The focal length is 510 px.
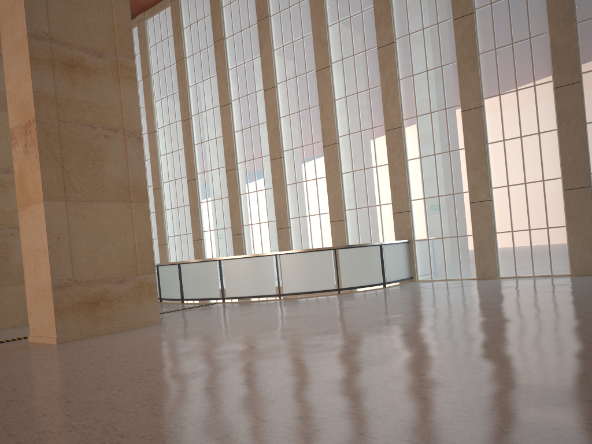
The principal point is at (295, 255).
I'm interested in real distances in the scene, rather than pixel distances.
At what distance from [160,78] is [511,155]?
70.9 feet

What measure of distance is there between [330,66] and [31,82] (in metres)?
14.1

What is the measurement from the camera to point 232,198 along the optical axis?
27.7 metres

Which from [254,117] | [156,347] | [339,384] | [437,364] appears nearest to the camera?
[339,384]

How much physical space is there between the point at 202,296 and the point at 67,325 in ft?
25.9

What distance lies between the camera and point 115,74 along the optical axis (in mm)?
14307

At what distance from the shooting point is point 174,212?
31.1m

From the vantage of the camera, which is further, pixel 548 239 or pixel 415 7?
pixel 415 7

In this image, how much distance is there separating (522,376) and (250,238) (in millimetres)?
22024

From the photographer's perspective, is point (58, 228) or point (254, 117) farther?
point (254, 117)

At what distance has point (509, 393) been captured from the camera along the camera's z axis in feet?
17.6

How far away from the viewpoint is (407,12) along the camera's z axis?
20.8 m

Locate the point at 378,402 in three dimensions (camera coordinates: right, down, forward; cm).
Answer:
(88, 158, 548)

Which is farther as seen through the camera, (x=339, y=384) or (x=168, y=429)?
(x=339, y=384)

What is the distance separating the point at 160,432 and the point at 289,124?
21.5 meters

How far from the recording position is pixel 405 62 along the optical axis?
21.0m

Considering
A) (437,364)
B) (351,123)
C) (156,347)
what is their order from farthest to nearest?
(351,123) → (156,347) → (437,364)

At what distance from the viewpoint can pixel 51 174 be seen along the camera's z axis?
1268 cm

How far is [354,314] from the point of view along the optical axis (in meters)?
12.9

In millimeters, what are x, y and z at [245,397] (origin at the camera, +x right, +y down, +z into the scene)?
(-603, 1712, 6173)

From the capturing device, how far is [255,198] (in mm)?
26799

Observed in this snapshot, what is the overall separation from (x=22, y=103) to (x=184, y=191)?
17607mm

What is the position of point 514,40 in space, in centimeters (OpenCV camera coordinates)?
(782, -772, 1833)
